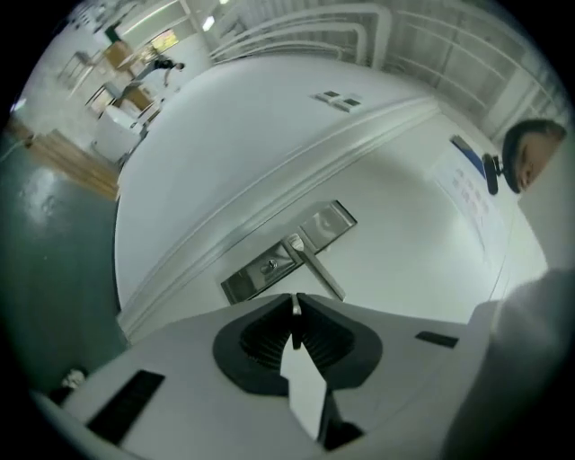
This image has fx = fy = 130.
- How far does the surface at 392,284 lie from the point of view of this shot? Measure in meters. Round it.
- 0.22m.
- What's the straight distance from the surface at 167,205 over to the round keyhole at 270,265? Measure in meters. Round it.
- 0.49m.
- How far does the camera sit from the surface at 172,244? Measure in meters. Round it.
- 0.33m.
